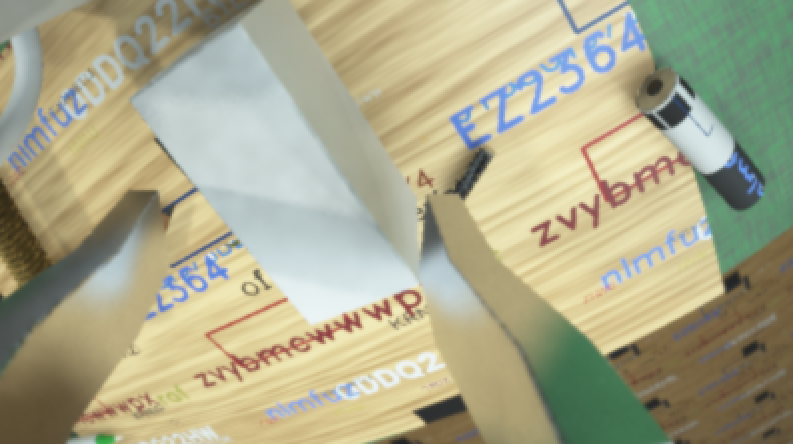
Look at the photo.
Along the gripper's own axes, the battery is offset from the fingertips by 5.1 in to the right, 0.8 in up and 0.8 in forward.
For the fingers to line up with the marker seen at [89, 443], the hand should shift 6.0 in to the left.
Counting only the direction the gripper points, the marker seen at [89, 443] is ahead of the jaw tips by 3.3 in.
